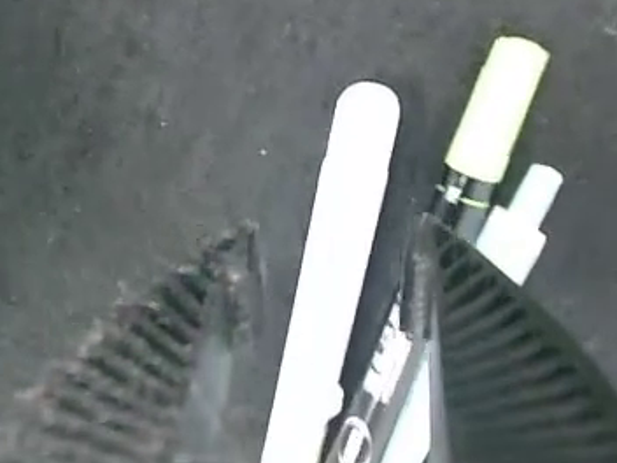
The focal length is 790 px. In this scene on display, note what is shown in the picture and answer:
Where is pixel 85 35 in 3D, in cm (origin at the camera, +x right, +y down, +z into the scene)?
(-4.1, -3.6, 14.3)

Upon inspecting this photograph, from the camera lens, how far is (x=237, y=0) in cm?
13.9

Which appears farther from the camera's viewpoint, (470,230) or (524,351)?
(470,230)

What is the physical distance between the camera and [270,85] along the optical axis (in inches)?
5.75

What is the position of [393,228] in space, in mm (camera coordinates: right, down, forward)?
(17, -1, 159)

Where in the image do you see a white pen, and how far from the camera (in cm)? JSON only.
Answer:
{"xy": [340, 246], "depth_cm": 14.6}

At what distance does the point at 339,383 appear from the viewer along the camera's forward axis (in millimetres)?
173

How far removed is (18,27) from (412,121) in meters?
0.074

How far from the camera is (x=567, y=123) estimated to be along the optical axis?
148mm

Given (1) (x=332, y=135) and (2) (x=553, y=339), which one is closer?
(2) (x=553, y=339)

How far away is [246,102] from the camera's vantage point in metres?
0.148

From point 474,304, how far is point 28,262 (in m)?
0.094

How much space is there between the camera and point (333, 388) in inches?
6.33

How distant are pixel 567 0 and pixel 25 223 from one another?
11.1 centimetres

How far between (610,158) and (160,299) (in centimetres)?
9.0

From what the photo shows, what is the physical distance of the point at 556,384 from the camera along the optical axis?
97 mm

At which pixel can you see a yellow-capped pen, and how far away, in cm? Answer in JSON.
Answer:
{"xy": [491, 107], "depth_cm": 13.9}

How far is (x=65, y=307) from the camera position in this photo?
167mm
